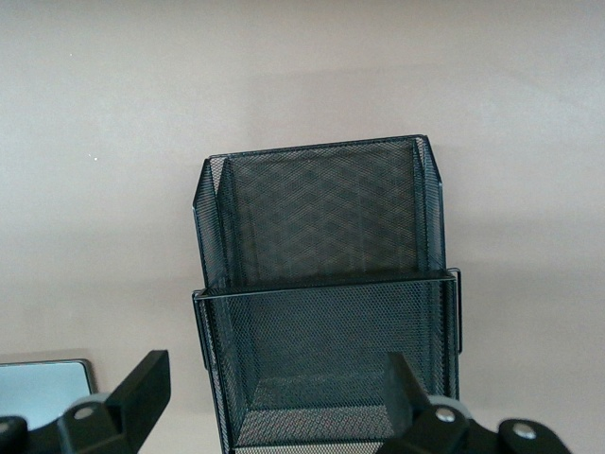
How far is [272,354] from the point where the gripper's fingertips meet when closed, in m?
0.37

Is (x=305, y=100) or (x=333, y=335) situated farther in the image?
(x=333, y=335)

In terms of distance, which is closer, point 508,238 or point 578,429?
point 508,238

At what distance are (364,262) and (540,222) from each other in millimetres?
229

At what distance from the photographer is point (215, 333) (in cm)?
38.1

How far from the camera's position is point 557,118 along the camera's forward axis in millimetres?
440

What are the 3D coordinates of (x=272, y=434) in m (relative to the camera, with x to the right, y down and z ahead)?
(-0.038, 0.240, 0.424)

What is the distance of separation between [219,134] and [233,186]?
6.9 centimetres

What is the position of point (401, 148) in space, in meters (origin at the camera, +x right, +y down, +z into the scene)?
(0.120, -0.100, 0.457)

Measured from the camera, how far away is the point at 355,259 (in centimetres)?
48.8

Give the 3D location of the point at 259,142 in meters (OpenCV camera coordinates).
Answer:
(-0.058, -0.111, 0.471)

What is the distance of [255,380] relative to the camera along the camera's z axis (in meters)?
0.52

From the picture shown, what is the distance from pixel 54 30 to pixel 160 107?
0.540 ft

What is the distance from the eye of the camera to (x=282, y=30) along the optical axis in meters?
0.45

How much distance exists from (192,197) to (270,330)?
212mm

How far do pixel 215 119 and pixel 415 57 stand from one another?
10.23 inches

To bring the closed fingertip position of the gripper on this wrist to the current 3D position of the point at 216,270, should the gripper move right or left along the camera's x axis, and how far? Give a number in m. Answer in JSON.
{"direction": "left", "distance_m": 0.087}

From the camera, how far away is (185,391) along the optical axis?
1.788 feet

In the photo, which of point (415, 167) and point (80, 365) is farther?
point (80, 365)

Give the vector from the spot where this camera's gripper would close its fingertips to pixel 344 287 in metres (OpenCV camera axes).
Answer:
(0.047, -0.006, 0.175)

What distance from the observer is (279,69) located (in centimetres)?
45.3

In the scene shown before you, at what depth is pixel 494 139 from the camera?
45.0 cm

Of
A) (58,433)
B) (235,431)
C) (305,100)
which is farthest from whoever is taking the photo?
(305,100)

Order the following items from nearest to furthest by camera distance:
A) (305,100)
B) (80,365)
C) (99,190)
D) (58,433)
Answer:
(58,433), (305,100), (99,190), (80,365)

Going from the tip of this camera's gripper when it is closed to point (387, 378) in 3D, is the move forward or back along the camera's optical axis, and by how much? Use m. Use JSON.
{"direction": "back", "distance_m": 0.022}

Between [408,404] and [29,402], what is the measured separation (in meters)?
0.68

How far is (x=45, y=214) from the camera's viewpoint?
0.51 m
